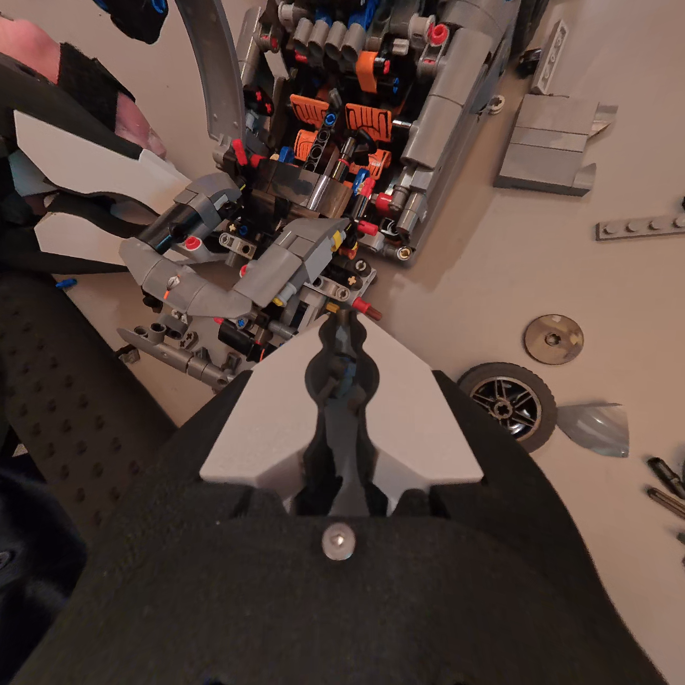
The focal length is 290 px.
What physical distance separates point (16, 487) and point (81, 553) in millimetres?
82

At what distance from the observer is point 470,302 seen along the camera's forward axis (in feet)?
0.49

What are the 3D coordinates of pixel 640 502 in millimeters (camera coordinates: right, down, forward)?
(129, 69, 124)

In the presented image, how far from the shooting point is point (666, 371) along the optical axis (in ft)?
0.41

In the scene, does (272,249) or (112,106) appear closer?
(272,249)

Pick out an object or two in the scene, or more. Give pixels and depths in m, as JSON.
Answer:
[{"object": "dark peg", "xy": [343, 319], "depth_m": 0.140}]

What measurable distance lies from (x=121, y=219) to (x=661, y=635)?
0.32 meters

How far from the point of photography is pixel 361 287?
0.15m

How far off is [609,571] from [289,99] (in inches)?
10.69

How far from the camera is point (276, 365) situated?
0.314 feet

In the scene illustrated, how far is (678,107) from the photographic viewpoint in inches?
5.04

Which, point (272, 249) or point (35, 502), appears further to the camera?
point (35, 502)

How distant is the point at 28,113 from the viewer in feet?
0.38

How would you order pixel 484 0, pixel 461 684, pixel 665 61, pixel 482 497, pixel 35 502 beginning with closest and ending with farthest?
pixel 461 684 → pixel 482 497 → pixel 484 0 → pixel 665 61 → pixel 35 502

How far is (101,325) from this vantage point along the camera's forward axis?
23.1cm

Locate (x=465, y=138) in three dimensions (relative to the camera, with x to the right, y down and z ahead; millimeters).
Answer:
(61, -101, 142)

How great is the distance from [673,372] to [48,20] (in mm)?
548

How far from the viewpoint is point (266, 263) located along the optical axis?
10.6 cm
